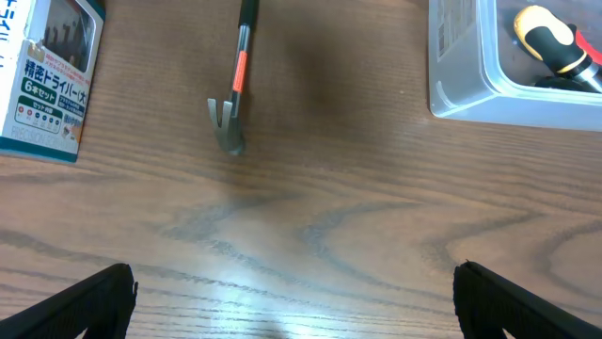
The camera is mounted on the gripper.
Prompt: Moving sideways at a steady speed, the black rounded tool handle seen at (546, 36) would exit the picture quickest by heading which way, left or right?
Response: right

Prompt: If the camera pans left, will the black rounded tool handle drift toward the middle of the frame?
Response: no

